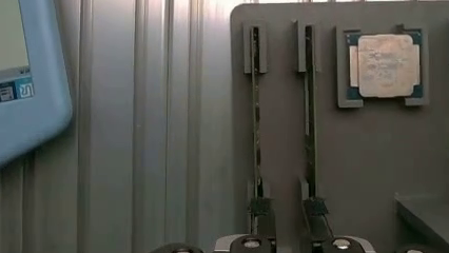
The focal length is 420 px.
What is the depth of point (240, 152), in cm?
29.8
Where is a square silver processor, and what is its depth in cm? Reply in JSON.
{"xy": [389, 57], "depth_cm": 28.5}
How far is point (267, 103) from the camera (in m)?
0.297
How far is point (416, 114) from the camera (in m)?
0.299
